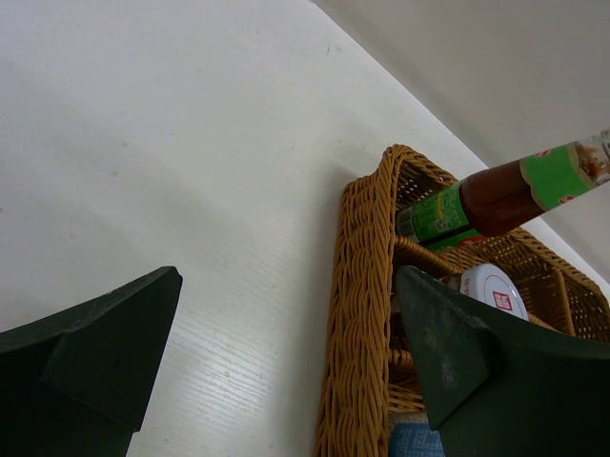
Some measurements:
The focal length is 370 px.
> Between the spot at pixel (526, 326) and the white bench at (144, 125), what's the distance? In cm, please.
Roughly 25.6 centimetres.
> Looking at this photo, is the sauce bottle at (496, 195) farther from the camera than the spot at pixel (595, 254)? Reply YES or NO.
NO.
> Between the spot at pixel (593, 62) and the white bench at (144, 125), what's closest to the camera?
The white bench at (144, 125).
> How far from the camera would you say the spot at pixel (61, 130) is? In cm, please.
Roughly 22.6 centimetres.
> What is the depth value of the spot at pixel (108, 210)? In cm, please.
Roughly 22.3 centimetres.
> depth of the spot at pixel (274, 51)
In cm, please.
Roughly 37.6 centimetres.
